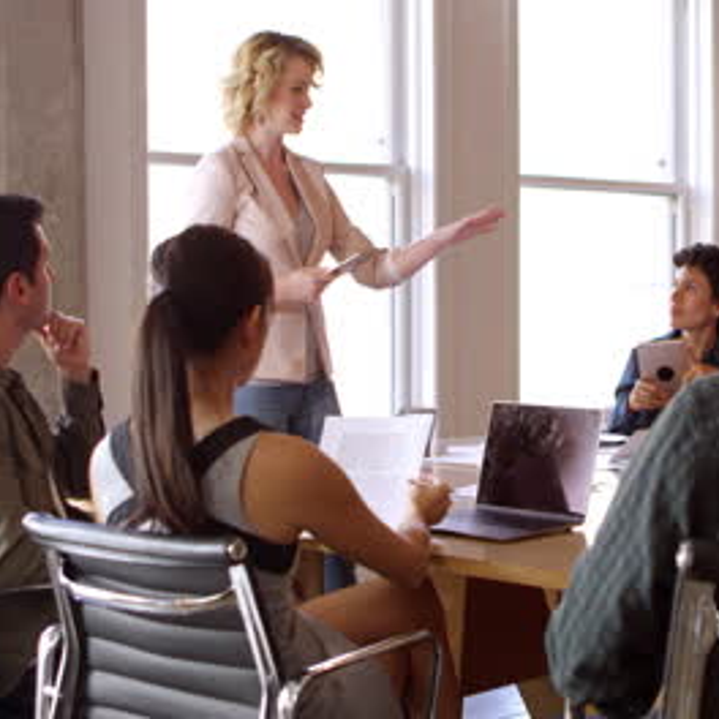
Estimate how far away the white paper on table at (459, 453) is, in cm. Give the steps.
Endpoints: (433, 450), (483, 453)
Actual size ≈ 11.8 cm
Apparent size = sqrt((483 - 433)^2 + (453 - 450)^2) = 50 px
Focal length ≈ 1480 px
Depth = focal length * actual size / apparent size = 1480 * 11.8 / 50 = 349.3 cm
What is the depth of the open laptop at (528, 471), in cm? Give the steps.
Endpoints: (439, 523), (582, 523)
Actual size ≈ 25.6 cm
Apparent size = 582 - 439 = 143 px
Depth = focal length * actual size / apparent size = 1480 * 25.6 / 143 = 265.0 cm
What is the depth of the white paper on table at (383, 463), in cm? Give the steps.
Endpoints: (319, 444), (429, 444)
Actual size ≈ 18.4 cm
Apparent size = 429 - 319 = 110 px
Depth = focal length * actual size / apparent size = 1480 * 18.4 / 110 = 247.6 cm
